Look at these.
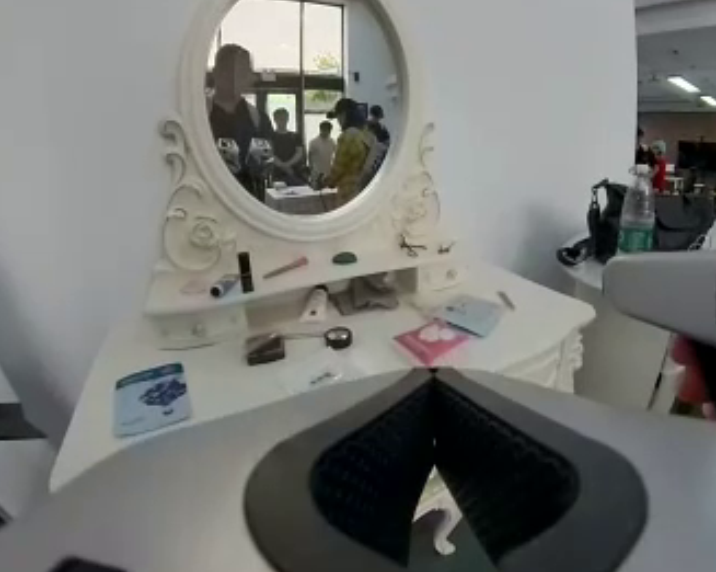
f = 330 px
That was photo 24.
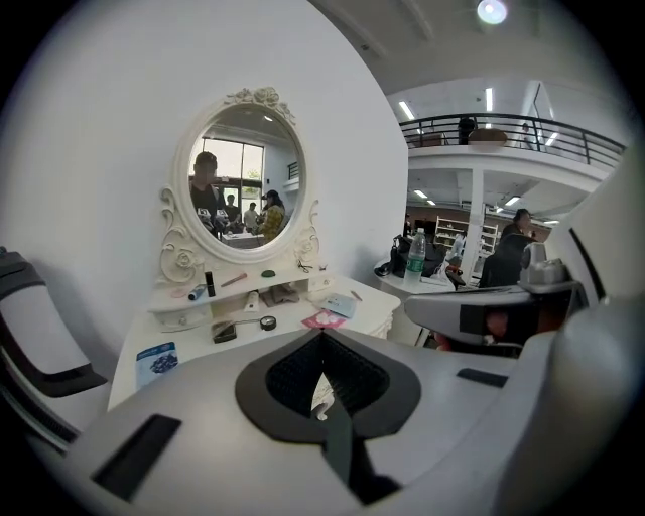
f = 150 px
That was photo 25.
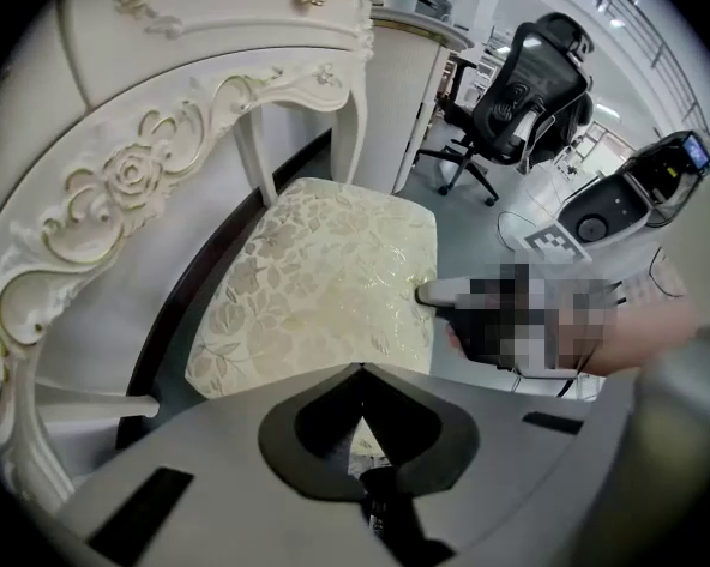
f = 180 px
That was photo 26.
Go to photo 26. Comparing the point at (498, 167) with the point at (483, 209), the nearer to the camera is the point at (483, 209).
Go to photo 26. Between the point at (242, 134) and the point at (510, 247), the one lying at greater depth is the point at (510, 247).
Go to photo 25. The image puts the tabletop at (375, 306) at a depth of fifty-six centimetres.
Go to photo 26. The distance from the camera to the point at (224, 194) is fifty-three centimetres.
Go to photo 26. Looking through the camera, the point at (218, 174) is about forty-six centimetres away.
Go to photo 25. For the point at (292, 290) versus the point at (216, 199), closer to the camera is the point at (216, 199).
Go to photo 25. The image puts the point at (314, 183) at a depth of sixty-five centimetres.
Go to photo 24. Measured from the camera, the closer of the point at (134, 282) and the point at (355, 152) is the point at (134, 282).
